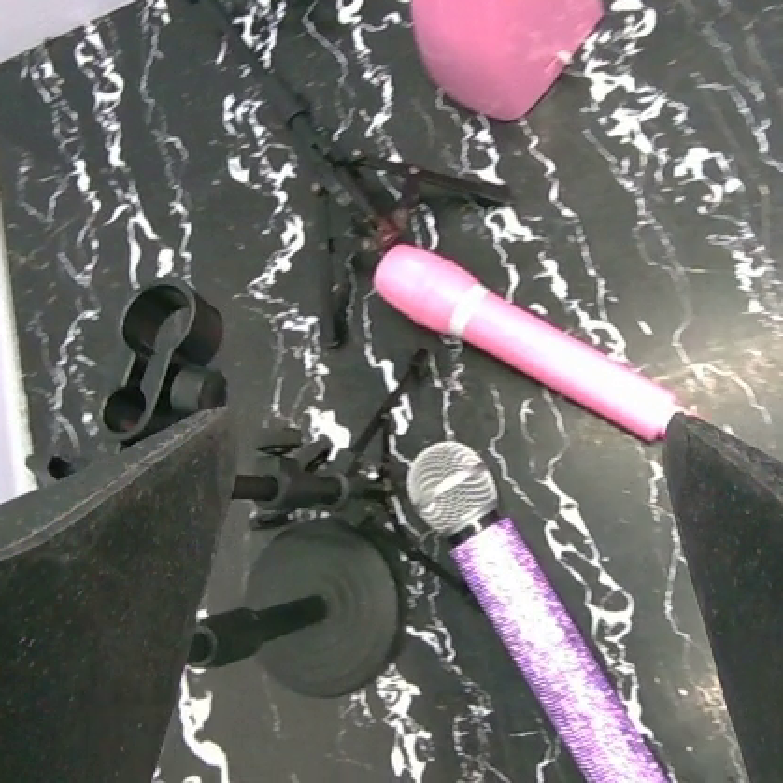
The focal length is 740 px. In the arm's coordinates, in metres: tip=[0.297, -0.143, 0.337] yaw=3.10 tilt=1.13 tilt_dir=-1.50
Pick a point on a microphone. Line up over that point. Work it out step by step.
Microphone: at (449, 483)
Going straight down, the gripper lands at: (565, 492)
Error right in the image ~ -0.062 m
Error up in the image ~ 0.003 m
Image right, in the arm's axes = (cos(yaw), sin(yaw)) = (cos(3.10), sin(3.10)) = (-0.999, 0.042)
Image up, in the arm's axes = (-sin(yaw), cos(yaw)) = (-0.042, -0.999)
Move = error right * image right + error up * image up = -0.062 * (-0.999, 0.042) + 0.003 * (-0.042, -0.999) = (0.062, -0.006) m
New position = tip + move = (0.297, -0.143) + (0.062, -0.006) = (0.359, -0.149) m
Distance to move = sqrt(0.062**2 + (-0.006)**2) = 0.062 m
Lined up already (within 0.02 m)? 0.062 >= 0.02, so no
